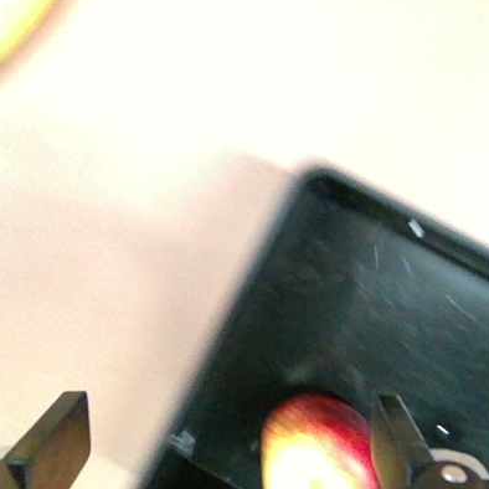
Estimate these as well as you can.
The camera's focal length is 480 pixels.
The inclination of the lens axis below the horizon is 77°.
